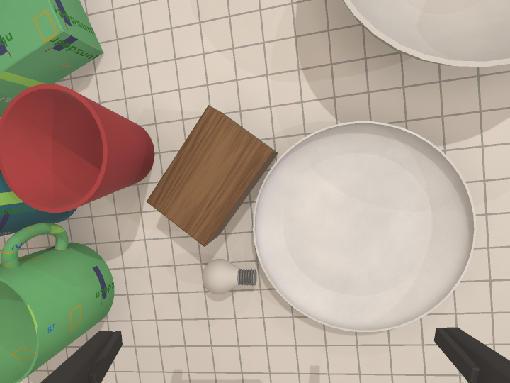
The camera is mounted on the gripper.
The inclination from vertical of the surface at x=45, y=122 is 9°.
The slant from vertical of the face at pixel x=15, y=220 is 0°.
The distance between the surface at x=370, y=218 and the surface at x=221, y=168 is 0.13 m.
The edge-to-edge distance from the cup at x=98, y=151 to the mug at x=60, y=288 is 0.04 m.
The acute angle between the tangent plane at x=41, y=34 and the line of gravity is 90°.
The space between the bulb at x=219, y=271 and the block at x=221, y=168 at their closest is 0.02 m.
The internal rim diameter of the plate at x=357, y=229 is 0.16 m.
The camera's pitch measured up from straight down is 11°.
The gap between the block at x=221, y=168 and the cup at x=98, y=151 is 0.02 m.
